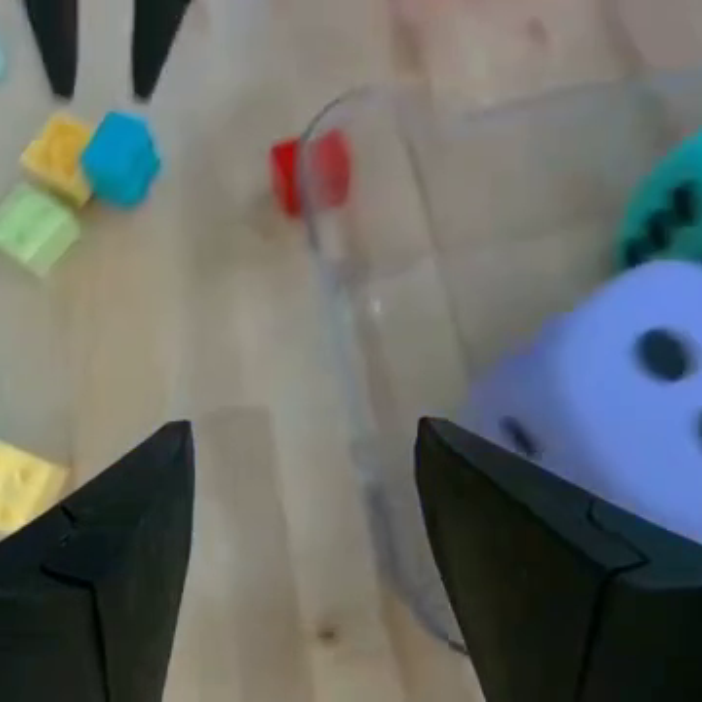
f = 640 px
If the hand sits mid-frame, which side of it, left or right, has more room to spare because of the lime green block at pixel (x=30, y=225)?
right
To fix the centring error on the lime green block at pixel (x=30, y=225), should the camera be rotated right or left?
left
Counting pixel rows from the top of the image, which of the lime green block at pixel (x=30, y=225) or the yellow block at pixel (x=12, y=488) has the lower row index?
the lime green block
